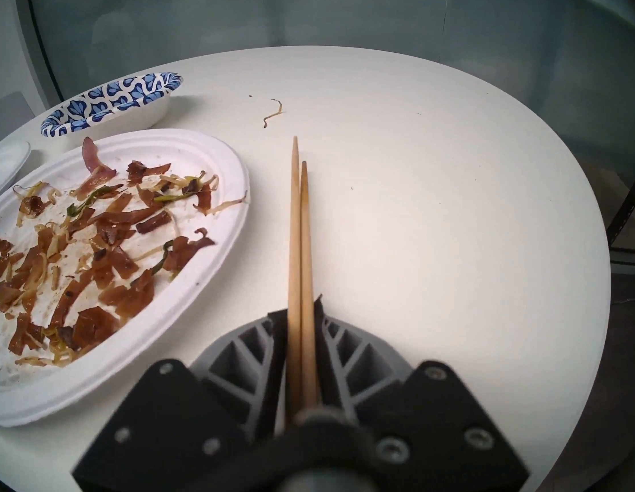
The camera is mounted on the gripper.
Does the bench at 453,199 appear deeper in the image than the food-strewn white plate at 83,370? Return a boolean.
True
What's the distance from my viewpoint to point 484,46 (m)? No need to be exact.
I'd say 0.62 m.
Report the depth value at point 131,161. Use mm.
Looks like 232 mm.
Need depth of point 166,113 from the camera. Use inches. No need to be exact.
That's 12 in.
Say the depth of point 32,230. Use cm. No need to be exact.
Roughly 18 cm from the viewpoint.
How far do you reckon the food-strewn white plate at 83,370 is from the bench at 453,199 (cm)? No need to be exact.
Straight line: 21 cm.
